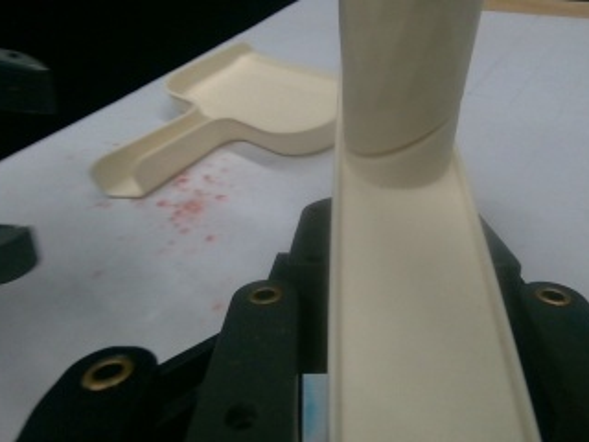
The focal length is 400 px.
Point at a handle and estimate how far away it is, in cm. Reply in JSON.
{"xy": [138, 166], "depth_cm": 23.3}
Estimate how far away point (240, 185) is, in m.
0.237
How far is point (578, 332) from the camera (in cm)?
6.3
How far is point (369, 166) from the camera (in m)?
0.091
